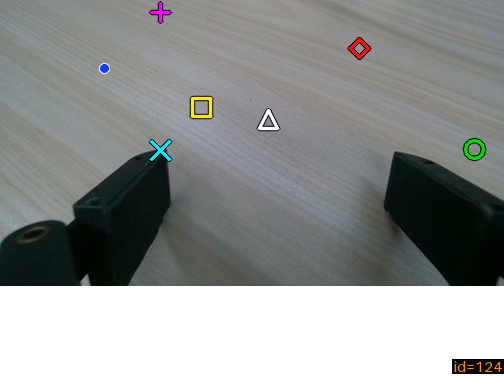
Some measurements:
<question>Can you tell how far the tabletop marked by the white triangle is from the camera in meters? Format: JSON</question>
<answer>{"result_m": 0.119}</answer>
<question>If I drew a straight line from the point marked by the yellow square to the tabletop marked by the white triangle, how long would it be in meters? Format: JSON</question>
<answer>{"result_m": 0.032}</answer>
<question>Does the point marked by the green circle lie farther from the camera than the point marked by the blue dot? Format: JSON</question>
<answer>{"result": false}</answer>
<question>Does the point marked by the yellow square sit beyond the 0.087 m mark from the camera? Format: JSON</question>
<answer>{"result": true}</answer>
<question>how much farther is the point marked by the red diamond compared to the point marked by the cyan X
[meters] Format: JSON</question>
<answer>{"result_m": 0.059}</answer>
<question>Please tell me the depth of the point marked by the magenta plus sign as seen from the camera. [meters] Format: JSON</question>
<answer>{"result_m": 0.156}</answer>
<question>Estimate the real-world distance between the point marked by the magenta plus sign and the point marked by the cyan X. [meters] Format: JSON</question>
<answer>{"result_m": 0.113}</answer>
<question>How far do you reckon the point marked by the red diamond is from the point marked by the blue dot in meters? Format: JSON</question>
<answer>{"result_m": 0.138}</answer>
